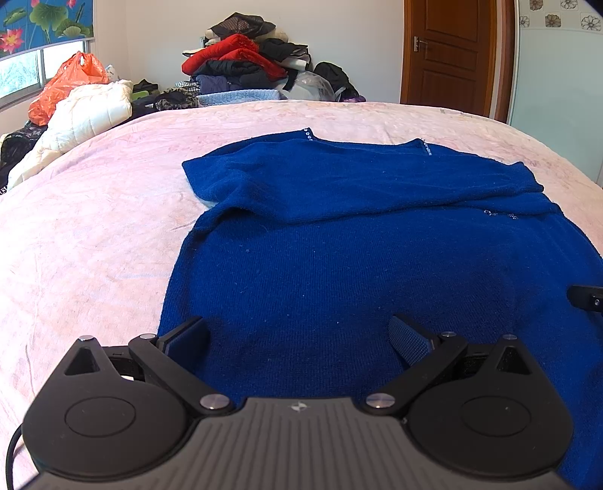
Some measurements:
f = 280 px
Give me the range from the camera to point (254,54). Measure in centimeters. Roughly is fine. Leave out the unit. 149
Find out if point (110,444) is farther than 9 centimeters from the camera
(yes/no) No.
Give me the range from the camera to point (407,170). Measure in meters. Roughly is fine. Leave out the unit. 0.29
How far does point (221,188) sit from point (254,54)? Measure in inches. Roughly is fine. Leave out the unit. 69
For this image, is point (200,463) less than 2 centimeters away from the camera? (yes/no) No.
